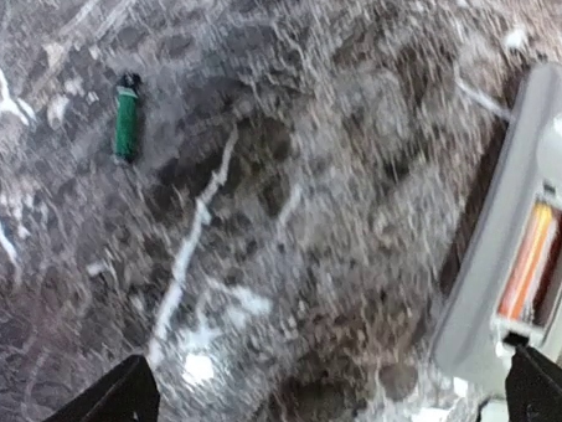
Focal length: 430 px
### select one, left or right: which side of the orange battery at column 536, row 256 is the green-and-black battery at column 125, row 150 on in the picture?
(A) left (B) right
(A) left

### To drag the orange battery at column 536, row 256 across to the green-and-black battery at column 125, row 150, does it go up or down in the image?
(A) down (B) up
(B) up

